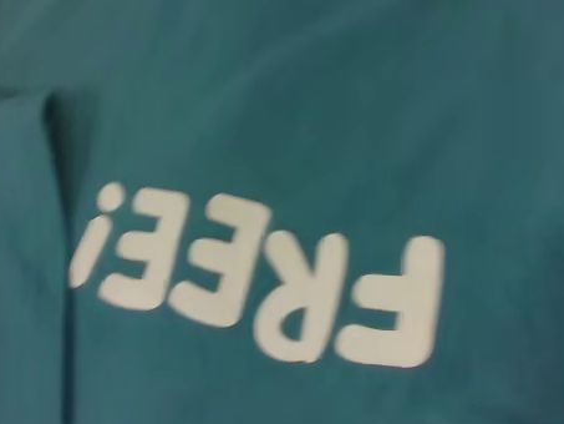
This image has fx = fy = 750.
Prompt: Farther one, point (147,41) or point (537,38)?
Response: Point (147,41) is more distant.

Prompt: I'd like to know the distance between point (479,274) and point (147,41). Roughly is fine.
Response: About 20 centimetres, straight-line.

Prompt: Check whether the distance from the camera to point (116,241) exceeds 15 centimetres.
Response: Yes.

